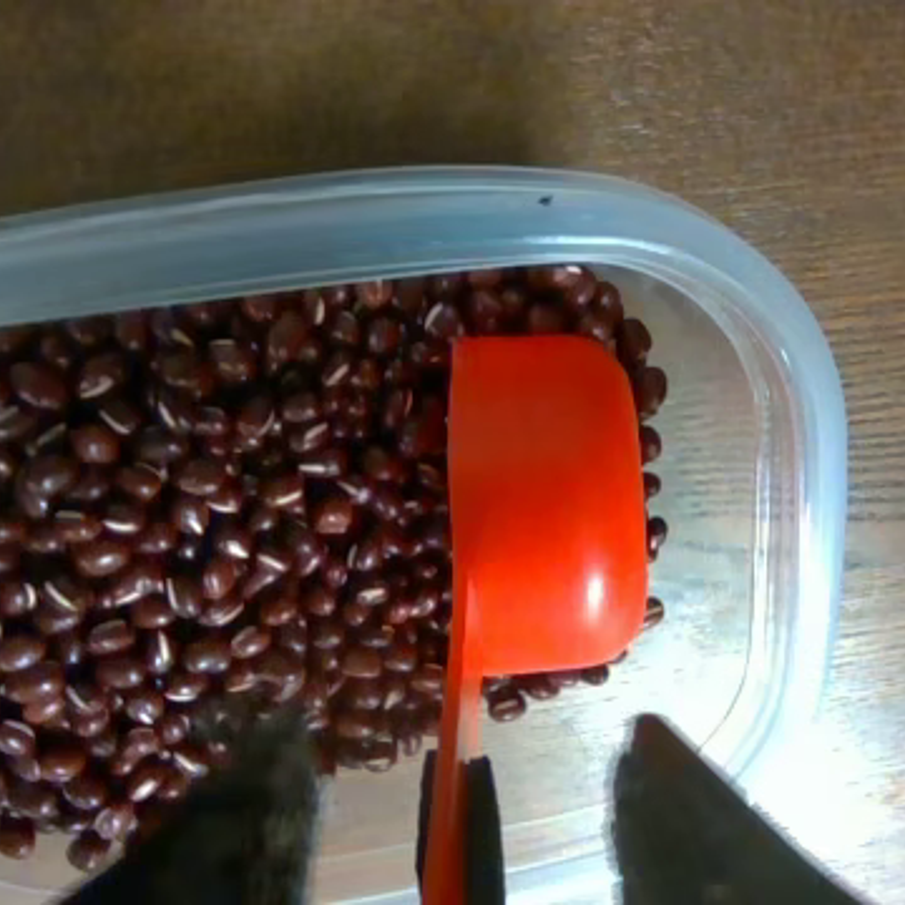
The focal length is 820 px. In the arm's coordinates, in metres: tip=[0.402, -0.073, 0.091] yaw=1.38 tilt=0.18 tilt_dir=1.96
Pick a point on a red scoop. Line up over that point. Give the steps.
Red scoop: at (544, 514)
Spot straight below the gripper: (413, 463)
Gap right in the picture ≈ 0.015 m
Gap up in the picture ≈ 0.017 m (measured parallel to the ground, though from here the point appears below the landing spot)
Picture right, in the arm's axes = (cos(yaw), sin(yaw)) = (cos(1.38), sin(1.38)) = (0.190, 0.982)
Picture up, in the arm's axes = (-sin(yaw), cos(yaw)) = (-0.982, 0.190)
Move = gap right × picture right + gap up × picture up = 0.015 × (0.190, 0.982) + 0.017 × (-0.982, 0.190) = (-0.014, 0.018) m
Target = tip + move = (0.402, -0.073) + (-0.014, 0.018) = (0.388, -0.055) m
Length of the move = √((-0.014)² + 0.018²) = 0.023 m
Lined up before moving (within 0.02 m)? 0.023 ≥ 0.02, so no
